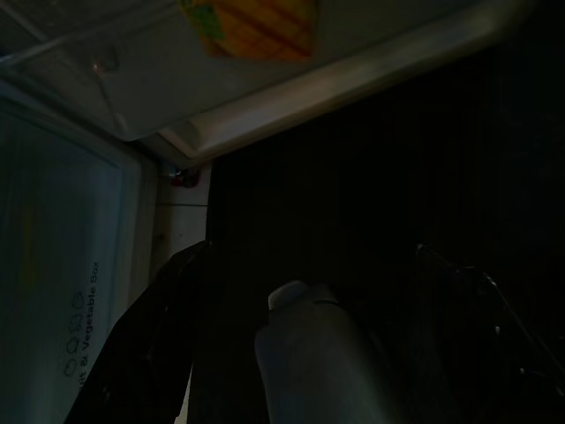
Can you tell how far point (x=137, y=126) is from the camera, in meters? 0.303 meters
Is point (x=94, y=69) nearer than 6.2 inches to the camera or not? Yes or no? no
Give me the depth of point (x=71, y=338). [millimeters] 349 millimeters
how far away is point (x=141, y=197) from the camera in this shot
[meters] 0.390 meters
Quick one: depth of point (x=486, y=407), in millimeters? 73 millimeters
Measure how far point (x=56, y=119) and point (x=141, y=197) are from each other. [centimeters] 12.1 centimeters
